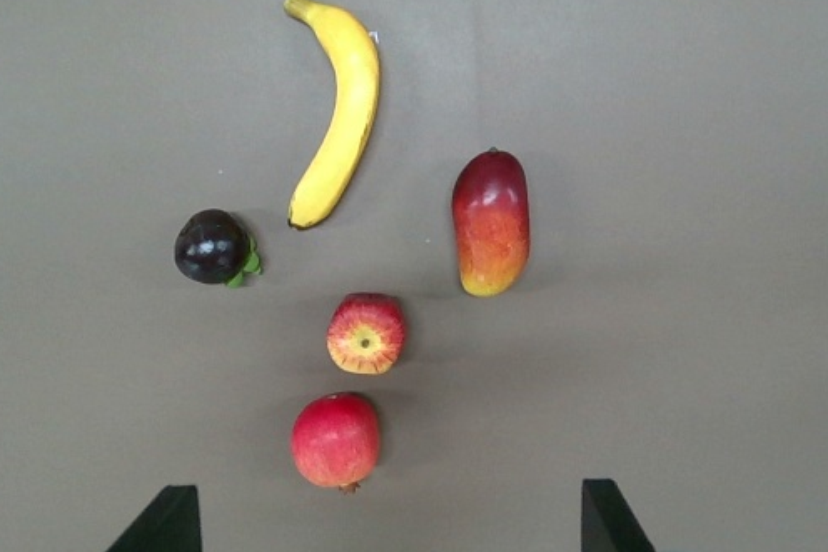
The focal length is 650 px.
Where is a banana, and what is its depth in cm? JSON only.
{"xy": [348, 44], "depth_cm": 50.8}
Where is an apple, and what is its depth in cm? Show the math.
Location: (366, 332)
Edges: (365, 292), (365, 372)
Apparent size = 372 - 292 = 80 px
Actual size ~ 6.5 cm
Depth = focal length * actual size / apparent size = 650 * 6.5 / 80 = 52.8 cm
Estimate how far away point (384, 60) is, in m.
0.545
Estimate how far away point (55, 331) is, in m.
0.586
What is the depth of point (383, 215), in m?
0.568
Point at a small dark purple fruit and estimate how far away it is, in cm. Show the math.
Location: (214, 245)
Edges: (186, 223), (243, 280)
Apparent size = sqrt((243 - 186)**2 + (280 - 223)**2) = 81 px
Actual size ~ 6.6 cm
Depth = focal length * actual size / apparent size = 650 * 6.6 / 81 = 53.0 cm
